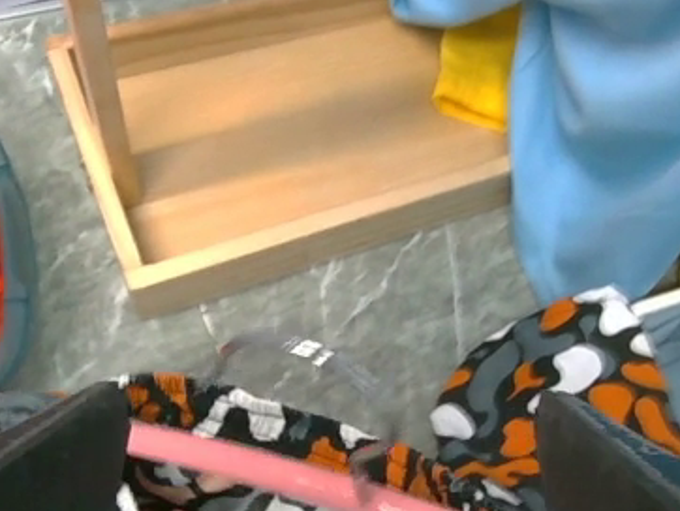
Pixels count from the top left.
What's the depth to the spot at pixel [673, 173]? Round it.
44 cm.
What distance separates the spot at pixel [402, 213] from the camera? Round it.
57 cm.
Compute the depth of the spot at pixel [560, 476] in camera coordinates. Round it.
13 cm.
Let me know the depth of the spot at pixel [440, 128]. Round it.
66 cm.
